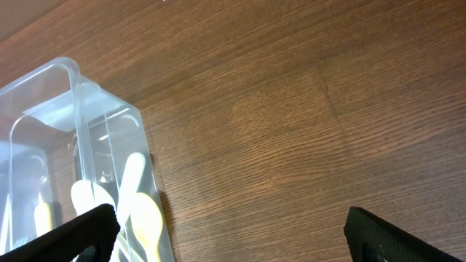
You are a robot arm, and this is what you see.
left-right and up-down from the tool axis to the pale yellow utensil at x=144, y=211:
left by 8.7 cm / down by 10.1 cm
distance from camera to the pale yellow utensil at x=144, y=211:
23.6 cm
